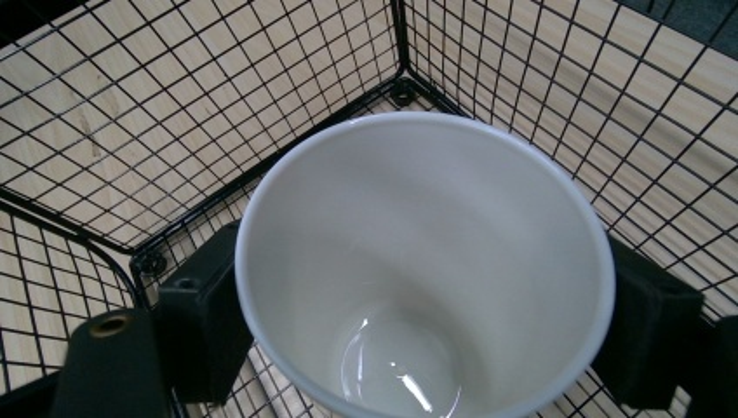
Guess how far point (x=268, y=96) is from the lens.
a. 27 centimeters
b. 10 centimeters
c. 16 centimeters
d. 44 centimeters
a.
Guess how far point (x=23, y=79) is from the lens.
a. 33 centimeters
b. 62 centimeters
a.
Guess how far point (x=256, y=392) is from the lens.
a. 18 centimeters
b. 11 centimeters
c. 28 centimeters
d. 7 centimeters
a.
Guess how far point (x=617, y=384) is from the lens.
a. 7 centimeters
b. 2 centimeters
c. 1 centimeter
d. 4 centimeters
a.
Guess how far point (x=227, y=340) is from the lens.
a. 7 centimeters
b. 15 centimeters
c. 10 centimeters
a.
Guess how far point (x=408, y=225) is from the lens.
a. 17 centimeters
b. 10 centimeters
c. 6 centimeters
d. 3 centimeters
b.
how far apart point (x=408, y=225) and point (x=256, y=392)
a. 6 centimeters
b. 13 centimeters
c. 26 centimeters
b.
